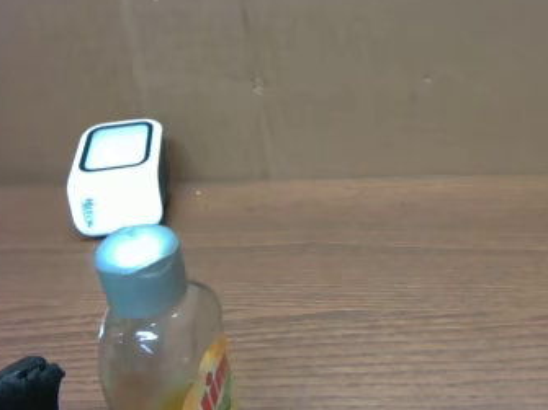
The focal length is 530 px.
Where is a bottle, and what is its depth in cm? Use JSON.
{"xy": [166, 373], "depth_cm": 20.2}
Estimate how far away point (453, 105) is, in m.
0.595
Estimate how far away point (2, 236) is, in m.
0.572
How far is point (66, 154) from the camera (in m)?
0.686
